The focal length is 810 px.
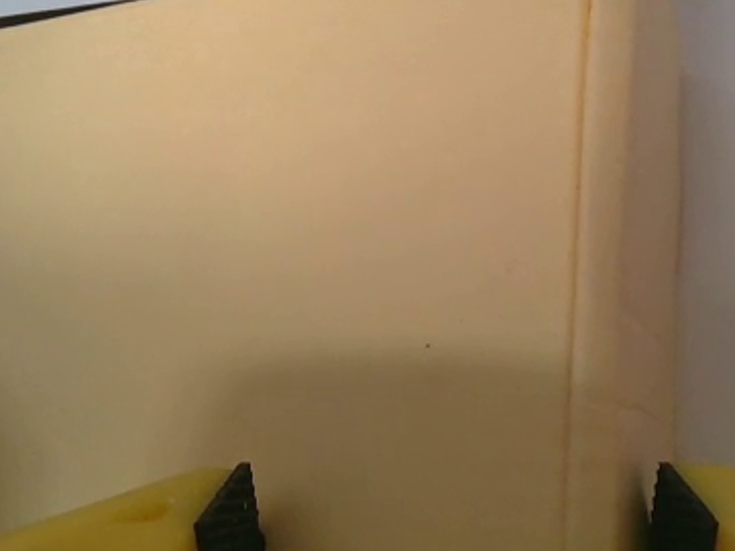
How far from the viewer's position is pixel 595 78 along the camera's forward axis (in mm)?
97

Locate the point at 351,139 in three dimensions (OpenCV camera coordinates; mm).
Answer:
(-2, -19, 111)

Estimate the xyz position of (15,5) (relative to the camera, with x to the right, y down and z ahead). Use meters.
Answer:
(-0.097, -0.075, 0.224)

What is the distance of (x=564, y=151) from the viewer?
0.096 meters

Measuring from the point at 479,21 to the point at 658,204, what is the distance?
0.036 metres

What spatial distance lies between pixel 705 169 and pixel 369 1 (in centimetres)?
5.9

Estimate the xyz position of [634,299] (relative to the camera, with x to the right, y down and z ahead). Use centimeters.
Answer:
(3.3, 0.3, 9.8)

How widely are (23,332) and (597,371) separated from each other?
93 millimetres

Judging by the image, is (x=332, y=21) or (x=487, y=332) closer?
(x=487, y=332)

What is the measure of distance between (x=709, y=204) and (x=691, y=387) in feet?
0.094

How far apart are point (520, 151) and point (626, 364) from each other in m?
0.029

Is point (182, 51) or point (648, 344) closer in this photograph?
point (648, 344)

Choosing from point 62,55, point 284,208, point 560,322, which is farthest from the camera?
point 62,55

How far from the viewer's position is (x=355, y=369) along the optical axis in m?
0.103

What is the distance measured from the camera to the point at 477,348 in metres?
0.096

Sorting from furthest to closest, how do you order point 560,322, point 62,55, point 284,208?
point 62,55 → point 284,208 → point 560,322

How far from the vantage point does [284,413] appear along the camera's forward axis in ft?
0.352

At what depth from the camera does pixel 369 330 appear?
10.4 cm

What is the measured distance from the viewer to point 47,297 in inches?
5.28

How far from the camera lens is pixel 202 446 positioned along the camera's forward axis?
0.371 ft

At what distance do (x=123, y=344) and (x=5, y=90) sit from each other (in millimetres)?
62

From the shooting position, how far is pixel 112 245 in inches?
5.11

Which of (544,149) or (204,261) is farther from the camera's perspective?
(204,261)
